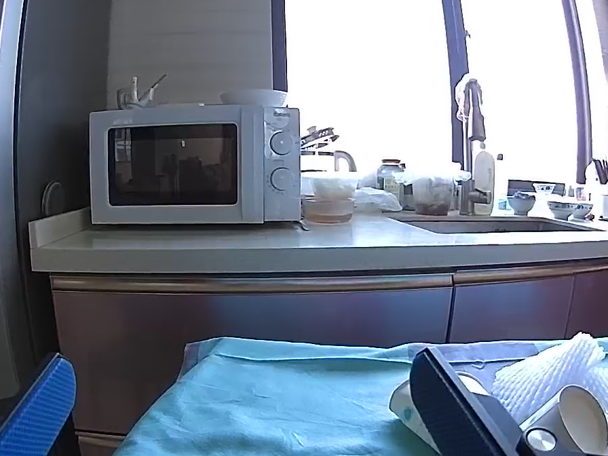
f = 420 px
Question: Not the pixel distance, the real one: how far is the microwave at column 179, row 163 from the paper cup at column 575, row 417?
Answer: 0.808 meters.

Question: How about the microwave at column 179, row 163, does it exceed 0.1 meters across?
Answer: Yes.

Question: What's the camera depth reading for the paper cup at column 575, row 417?
Answer: 0.164 meters.

Question: What's the depth of the microwave at column 179, row 163 in this frame?
Answer: 0.860 meters.

